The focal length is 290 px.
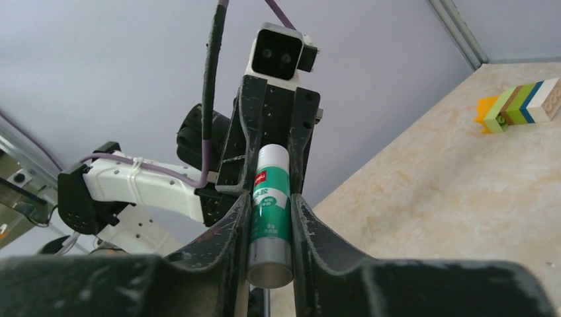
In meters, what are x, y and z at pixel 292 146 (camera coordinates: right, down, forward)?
(0.008, -0.010, 0.192)

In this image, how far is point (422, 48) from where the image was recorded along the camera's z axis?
0.72 meters

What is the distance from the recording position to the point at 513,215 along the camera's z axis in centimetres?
35.7

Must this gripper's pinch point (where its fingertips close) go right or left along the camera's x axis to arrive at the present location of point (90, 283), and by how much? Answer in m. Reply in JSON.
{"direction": "left", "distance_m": 0.017}

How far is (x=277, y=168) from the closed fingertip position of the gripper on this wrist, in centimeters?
1.7

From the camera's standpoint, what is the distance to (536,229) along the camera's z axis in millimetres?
327

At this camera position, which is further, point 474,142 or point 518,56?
point 518,56

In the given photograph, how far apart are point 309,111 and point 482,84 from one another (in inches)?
22.61

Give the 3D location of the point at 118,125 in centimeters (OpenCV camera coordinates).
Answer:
(-40.4, -8.8, 70.9)

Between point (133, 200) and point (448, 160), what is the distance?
53.1 centimetres

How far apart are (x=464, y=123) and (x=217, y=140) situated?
0.51 metres

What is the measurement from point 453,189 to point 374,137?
0.34 metres

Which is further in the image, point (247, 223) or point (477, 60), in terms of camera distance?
point (477, 60)

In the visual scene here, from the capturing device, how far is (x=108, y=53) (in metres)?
0.66

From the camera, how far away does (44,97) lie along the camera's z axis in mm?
670

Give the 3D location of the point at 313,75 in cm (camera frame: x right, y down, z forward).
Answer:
(8.4, -21.6, 72.6)

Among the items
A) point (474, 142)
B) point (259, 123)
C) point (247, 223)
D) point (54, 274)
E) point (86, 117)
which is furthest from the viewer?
point (86, 117)

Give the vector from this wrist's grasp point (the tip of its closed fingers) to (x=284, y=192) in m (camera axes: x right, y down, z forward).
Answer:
(0.006, -0.005, -0.012)

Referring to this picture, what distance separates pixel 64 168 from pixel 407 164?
0.83 m

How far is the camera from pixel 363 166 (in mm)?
730

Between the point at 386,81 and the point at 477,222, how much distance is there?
0.46m

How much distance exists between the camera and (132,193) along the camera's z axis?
1.296 feet

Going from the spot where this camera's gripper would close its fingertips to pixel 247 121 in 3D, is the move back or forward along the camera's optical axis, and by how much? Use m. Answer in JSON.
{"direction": "forward", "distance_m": 0.056}

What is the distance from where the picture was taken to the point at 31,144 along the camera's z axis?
0.65 metres

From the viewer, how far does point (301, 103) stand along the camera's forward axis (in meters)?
0.24

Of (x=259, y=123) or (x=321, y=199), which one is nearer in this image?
(x=259, y=123)

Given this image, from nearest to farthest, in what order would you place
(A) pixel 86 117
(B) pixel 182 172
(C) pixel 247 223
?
(C) pixel 247 223 < (B) pixel 182 172 < (A) pixel 86 117
